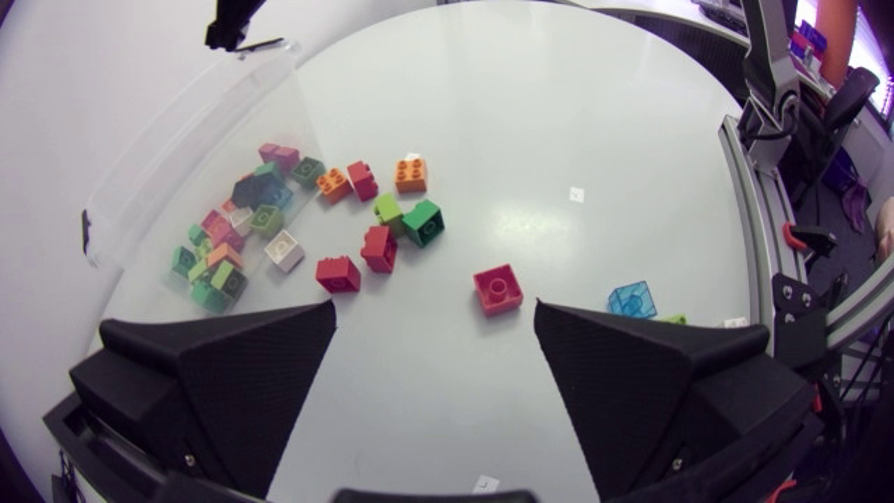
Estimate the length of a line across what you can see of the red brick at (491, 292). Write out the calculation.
Real span ≈ 3.4 cm
Endpoints: (477, 298), (517, 284)
Span in the image = √((517 - 477)² + (298 - 284)²) = 42 px
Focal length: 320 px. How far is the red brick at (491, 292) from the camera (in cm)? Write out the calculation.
Distance from the camera = focal length · real span / span in the image = 320 · 3.4 / 42 = 25.9 cm
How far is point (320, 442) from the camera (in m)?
0.206
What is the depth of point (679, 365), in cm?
3.9
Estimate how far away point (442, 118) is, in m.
0.416
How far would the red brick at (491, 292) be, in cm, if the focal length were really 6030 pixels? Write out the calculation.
Distance from the camera = focal length · real span / span in the image = 6030 · 3.4 / 42 = 488.1 cm
